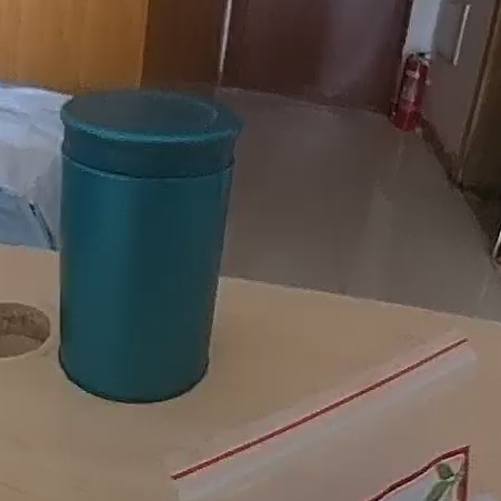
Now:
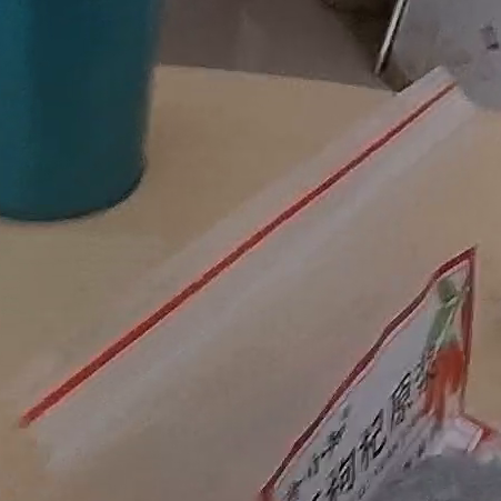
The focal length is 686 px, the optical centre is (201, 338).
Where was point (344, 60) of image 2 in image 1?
[465, 241]
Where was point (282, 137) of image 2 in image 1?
[320, 350]
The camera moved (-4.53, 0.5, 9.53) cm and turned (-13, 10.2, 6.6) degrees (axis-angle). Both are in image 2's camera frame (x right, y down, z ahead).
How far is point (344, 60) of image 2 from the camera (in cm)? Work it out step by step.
In image 1: (465, 241)
Lens distortion: too large to triangulate
Depth ≈ 232.1 cm
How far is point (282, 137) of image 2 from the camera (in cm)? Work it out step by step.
In image 1: (320, 350)
Lens distortion: too large to triangulate
Depth ≈ 31.5 cm
